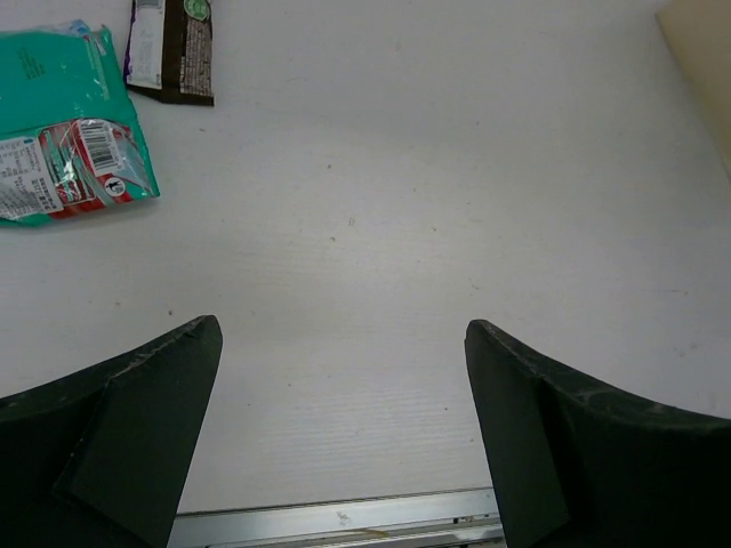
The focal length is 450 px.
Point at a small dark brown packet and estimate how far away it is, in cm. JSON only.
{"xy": [168, 57], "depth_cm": 30.4}
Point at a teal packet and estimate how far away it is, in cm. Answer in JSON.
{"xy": [74, 156], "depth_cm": 27.8}
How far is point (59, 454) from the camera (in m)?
0.072
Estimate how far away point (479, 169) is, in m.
0.368
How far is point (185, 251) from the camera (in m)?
0.312
